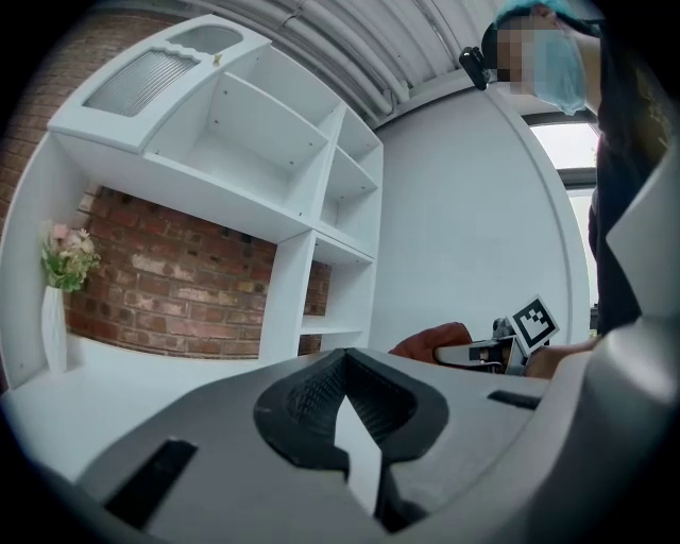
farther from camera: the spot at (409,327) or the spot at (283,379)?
Between the spot at (409,327) and the spot at (283,379), the more distant from the lens is the spot at (409,327).
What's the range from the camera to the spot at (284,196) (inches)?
Looking through the camera, the spot at (284,196) is about 23.2 inches away.
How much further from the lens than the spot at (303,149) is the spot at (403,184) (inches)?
The extra depth of the spot at (403,184) over the spot at (303,149) is 19.5 inches.
